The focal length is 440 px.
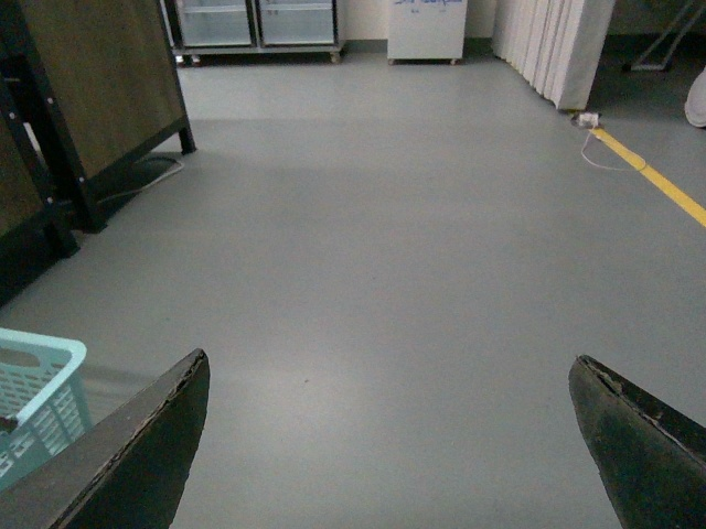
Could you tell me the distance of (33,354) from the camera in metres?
0.588

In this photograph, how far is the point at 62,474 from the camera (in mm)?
63

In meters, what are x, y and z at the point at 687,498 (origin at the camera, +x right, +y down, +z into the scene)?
(0.053, 0.036, 0.069)

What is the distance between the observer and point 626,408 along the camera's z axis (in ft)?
0.266

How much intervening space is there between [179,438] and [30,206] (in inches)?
47.31

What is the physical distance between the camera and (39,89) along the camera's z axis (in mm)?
1024

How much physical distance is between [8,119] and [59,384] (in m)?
0.768

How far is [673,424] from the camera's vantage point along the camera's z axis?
0.074m

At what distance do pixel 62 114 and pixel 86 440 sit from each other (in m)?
1.290

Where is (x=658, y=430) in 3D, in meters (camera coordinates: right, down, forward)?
(0.052, 0.027, 0.074)

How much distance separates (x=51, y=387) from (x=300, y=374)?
0.400 metres

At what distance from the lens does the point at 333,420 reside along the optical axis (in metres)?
0.731

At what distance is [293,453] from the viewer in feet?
2.245

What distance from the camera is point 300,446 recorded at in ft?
2.273

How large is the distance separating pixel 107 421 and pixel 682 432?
0.097 metres

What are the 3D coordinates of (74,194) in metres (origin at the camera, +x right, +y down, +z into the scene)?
(-0.751, -0.203, 1.171)

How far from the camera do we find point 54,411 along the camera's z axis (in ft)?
1.686
